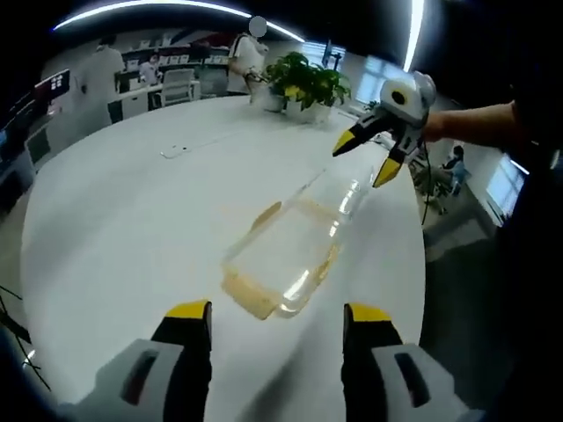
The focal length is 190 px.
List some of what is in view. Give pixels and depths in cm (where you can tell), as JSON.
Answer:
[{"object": "white table", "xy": [114, 220]}, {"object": "clear container", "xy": [281, 256]}, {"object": "potted plant", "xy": [303, 83], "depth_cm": 59.5}]

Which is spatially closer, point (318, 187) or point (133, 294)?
point (133, 294)

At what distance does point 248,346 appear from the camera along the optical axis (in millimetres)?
148

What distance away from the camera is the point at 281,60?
1.863ft

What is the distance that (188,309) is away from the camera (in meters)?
0.086

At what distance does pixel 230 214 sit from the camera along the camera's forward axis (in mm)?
270

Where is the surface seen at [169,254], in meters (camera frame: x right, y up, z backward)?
(-0.135, -0.045, -0.199)

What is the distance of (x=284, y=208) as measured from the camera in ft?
0.985

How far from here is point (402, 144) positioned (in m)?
0.211

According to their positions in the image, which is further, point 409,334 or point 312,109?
point 312,109

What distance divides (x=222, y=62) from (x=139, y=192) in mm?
5147

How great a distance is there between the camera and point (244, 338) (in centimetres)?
15.3

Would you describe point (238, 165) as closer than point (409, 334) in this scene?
No

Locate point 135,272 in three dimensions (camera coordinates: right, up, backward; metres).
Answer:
(-0.172, -0.065, -0.169)

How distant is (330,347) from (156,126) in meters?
0.765

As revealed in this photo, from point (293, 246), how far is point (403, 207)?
1.157ft

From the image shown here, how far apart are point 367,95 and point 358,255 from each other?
600.4 centimetres

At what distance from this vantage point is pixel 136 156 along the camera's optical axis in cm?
34.0
